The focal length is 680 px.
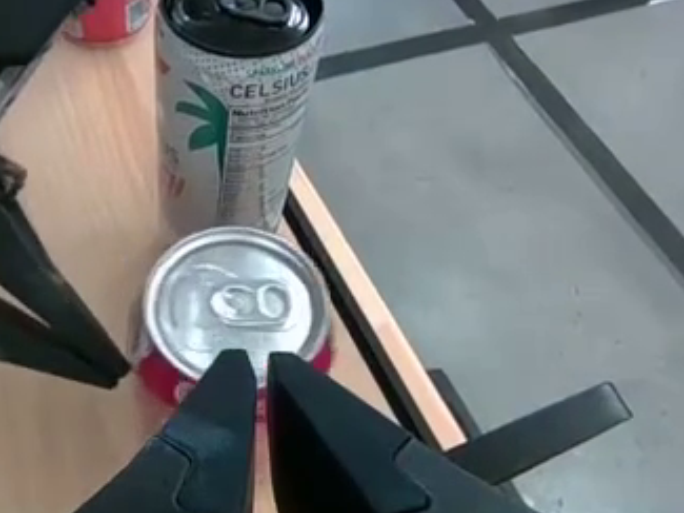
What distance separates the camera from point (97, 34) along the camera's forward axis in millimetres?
399

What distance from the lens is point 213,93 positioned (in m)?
0.22

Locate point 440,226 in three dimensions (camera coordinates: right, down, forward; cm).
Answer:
(19.8, -6.4, 150.1)

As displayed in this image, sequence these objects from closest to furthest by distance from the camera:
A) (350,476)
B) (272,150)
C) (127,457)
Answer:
1. (350,476)
2. (272,150)
3. (127,457)

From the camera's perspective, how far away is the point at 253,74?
216 mm

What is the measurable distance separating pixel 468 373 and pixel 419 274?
21.9cm

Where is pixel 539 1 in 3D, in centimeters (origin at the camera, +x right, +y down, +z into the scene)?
(51.4, -68.2, 196.6)

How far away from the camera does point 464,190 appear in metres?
1.56

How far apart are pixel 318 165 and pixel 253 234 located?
4.388 feet

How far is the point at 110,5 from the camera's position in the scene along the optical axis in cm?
38.5

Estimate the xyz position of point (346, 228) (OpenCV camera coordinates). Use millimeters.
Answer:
(3, -59, 1449)

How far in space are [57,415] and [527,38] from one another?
180.0 centimetres

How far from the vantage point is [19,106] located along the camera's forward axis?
1.233 feet

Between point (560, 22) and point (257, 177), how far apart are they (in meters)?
1.87

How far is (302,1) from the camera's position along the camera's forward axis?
0.23m

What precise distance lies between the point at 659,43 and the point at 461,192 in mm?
783

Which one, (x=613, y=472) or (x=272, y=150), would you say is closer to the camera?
(x=272, y=150)

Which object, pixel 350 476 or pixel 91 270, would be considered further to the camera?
pixel 91 270

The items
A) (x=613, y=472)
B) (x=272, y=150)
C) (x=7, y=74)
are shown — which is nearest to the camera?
(x=7, y=74)

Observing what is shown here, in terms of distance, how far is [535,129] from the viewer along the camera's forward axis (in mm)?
1700

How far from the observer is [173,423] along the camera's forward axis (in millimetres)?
76

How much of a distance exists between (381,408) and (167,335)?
0.506ft

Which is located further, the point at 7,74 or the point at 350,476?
the point at 7,74
